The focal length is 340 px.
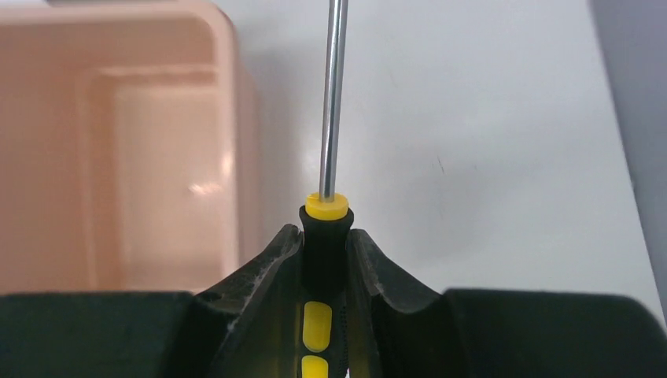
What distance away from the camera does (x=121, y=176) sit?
0.380 metres

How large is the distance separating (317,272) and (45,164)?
0.318m

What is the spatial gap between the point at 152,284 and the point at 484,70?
0.435 meters

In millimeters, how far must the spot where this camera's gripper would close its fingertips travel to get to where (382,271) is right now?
63

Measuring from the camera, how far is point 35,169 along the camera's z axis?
296 mm

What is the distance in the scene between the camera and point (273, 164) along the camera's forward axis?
376 mm

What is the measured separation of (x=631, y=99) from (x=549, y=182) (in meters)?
0.113

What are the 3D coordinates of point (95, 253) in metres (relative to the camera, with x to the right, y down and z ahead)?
(-0.251, 0.070, 0.358)

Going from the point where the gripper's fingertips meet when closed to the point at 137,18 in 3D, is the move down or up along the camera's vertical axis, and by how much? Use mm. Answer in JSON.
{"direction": "up", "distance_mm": 135}

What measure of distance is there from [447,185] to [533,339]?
13.77 inches

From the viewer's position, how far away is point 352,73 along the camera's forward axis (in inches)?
14.29

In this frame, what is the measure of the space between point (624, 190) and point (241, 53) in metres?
0.432

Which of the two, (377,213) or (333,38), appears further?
(377,213)

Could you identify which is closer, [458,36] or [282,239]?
[282,239]

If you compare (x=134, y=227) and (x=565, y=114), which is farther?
(x=134, y=227)

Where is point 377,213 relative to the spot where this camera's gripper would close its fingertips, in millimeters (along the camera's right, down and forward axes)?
(54, 10, 222)

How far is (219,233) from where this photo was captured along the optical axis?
380 millimetres

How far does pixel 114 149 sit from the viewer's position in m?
0.373

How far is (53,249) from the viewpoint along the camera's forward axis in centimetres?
31.3

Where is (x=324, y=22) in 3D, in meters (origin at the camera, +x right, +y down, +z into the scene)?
(-0.007, -0.177, 0.362)

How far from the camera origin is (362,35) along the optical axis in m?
0.360

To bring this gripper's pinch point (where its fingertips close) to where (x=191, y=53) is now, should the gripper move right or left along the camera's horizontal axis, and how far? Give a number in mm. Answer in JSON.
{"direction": "left", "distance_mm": 122}

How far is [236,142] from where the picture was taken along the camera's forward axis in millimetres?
237

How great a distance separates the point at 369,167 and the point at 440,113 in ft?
0.307

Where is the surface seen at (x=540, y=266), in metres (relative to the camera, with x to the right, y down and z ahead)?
(0.226, 0.085, 0.361)
